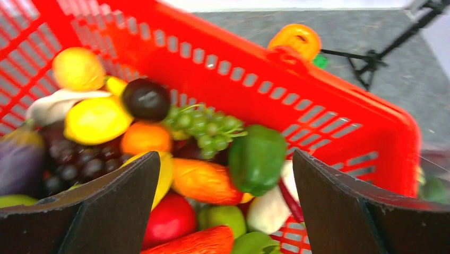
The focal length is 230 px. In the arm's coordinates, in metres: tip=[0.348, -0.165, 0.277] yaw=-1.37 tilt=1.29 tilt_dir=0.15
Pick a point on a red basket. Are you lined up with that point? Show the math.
Red basket: at (149, 39)
Going straight down, the gripper lands at: (205, 190)
Error right in the picture ≈ -0.076 m
Error up in the picture ≈ 0.153 m
Picture right, in the arm's axes = (cos(yaw), sin(yaw)) = (cos(-1.37), sin(-1.37)) = (0.199, -0.980)
Picture up, in the arm's axes = (-sin(yaw), cos(yaw)) = (0.980, 0.199)
Move = error right · picture right + error up · picture up = -0.076 · (0.199, -0.980) + 0.153 · (0.980, 0.199) = (0.135, 0.105) m
New position = tip + move = (0.348, -0.165) + (0.135, 0.105) = (0.483, -0.060) m
Distance to move = √(0.135² + 0.105²) = 0.171 m
Lined up (within 0.02 m)? 0.171 ≥ 0.02, so no
